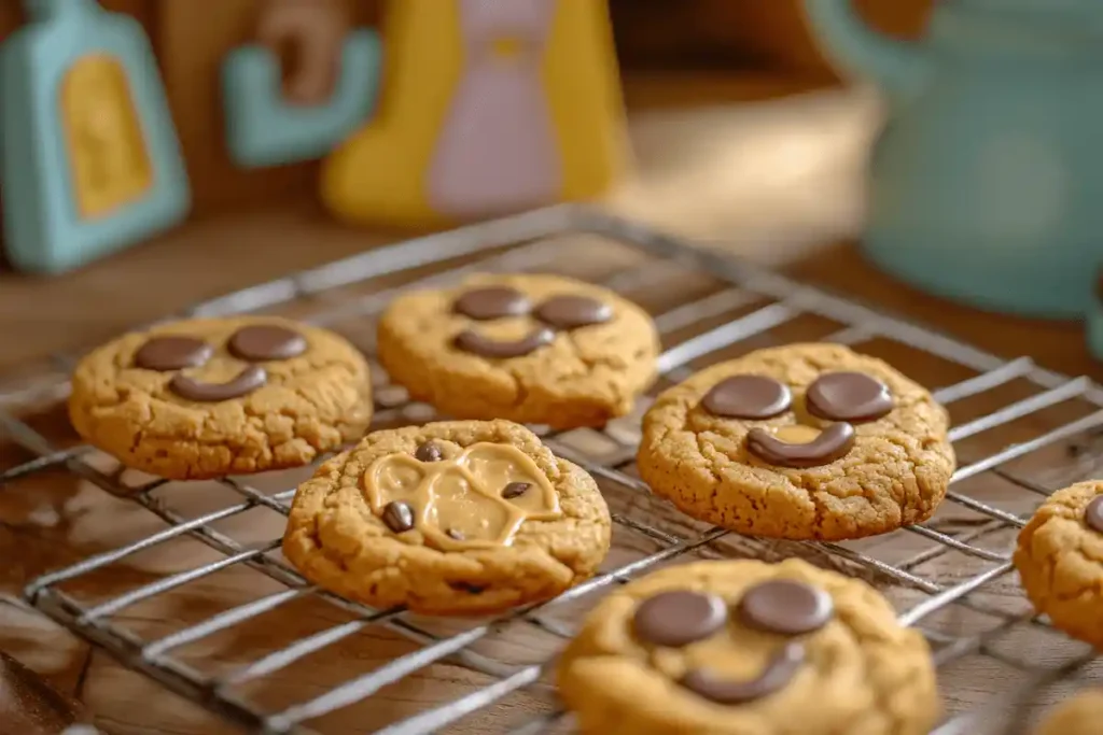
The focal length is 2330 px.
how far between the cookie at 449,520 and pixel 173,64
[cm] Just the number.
27.4
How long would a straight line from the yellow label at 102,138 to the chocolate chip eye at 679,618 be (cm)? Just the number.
31.6
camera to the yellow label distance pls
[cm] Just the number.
74.3
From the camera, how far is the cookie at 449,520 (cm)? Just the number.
55.6
